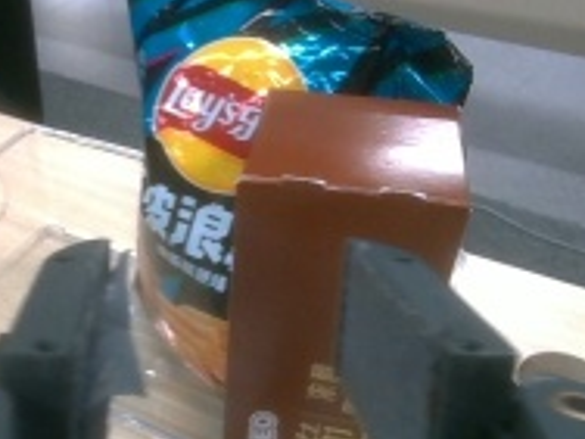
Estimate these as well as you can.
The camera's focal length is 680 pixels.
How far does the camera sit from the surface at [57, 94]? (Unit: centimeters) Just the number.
185.6
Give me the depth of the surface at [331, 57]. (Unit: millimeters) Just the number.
235
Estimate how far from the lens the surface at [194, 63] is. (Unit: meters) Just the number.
0.248
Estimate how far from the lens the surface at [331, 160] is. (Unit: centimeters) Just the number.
16.5
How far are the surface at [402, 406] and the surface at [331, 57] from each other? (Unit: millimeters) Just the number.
169
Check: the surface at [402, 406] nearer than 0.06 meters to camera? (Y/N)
N.
